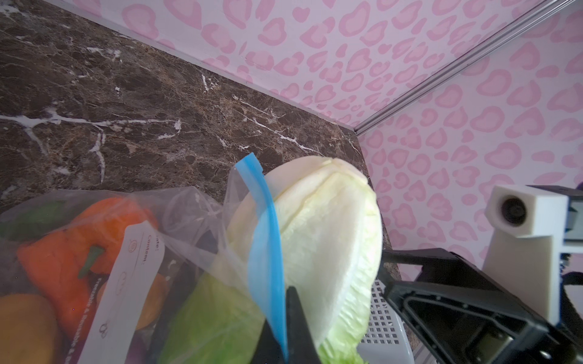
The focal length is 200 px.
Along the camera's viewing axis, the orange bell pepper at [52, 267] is 17.1cm out.
